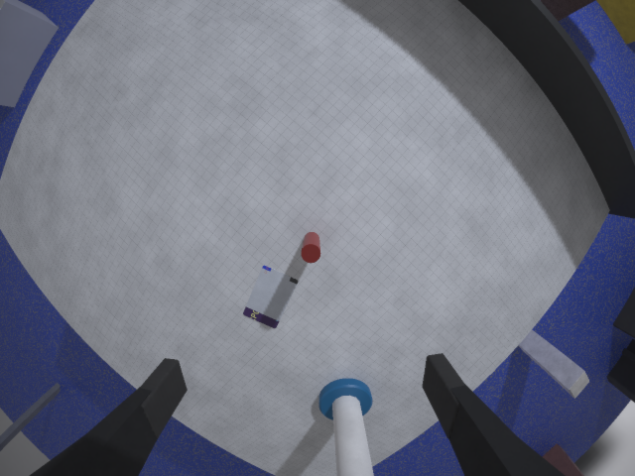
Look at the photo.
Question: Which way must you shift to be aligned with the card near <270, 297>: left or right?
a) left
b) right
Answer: a

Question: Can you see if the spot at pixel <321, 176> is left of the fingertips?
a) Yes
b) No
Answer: b

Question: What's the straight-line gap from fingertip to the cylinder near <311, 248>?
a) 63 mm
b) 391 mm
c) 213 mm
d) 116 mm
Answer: c

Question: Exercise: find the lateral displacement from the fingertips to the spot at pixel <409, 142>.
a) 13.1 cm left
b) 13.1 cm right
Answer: b

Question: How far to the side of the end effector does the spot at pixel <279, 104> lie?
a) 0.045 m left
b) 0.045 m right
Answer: a

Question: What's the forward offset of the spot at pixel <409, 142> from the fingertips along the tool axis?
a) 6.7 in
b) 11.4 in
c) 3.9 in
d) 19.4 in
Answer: b

